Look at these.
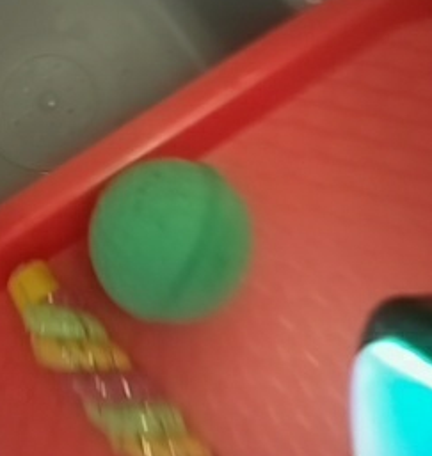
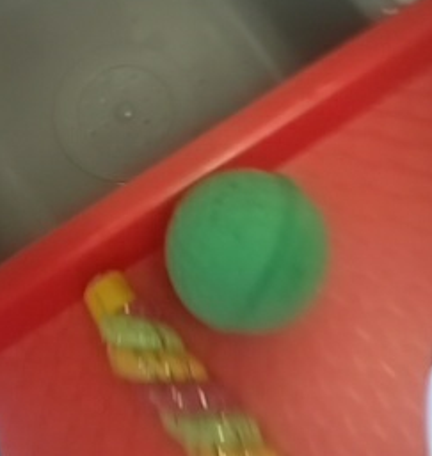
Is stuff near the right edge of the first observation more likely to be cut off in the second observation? yes
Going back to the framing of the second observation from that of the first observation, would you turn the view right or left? left
